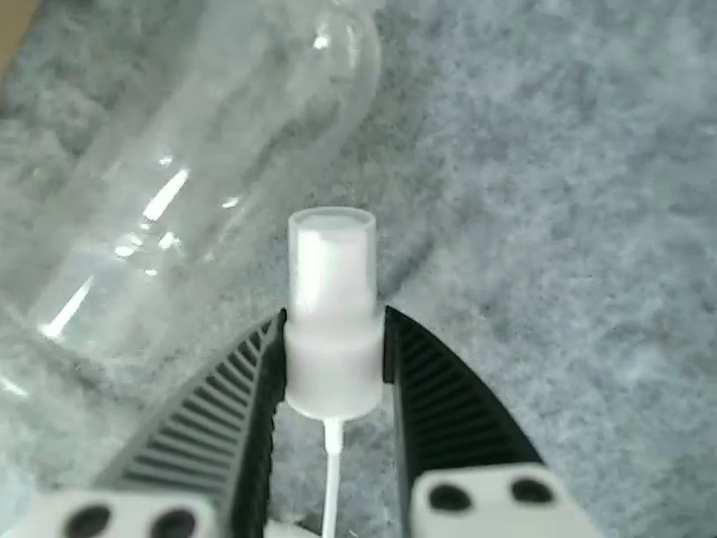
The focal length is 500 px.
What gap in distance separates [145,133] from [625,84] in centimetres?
13.7

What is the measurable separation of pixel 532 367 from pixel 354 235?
0.304 ft

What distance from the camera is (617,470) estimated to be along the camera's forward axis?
0.182m

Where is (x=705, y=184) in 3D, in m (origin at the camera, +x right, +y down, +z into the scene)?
(0.103, -0.026, 0.150)

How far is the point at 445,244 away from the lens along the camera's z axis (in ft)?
0.514

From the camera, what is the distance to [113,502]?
0.237ft

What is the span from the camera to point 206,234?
15.7 centimetres

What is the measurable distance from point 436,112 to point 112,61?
0.302 ft

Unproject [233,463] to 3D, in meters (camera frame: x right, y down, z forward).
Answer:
(-0.020, 0.031, 0.083)

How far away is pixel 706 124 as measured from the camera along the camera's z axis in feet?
0.476

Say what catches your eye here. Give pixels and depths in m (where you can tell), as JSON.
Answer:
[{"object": "grey table", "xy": [583, 168], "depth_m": 0.149}, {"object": "clear bottle", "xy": [202, 157]}]

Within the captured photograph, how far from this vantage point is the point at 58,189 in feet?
0.504

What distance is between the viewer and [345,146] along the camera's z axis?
148mm

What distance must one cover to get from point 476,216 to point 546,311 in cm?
3.9

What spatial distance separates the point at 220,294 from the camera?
164 millimetres

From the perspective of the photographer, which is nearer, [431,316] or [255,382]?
[255,382]

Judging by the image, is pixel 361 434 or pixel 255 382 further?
pixel 361 434
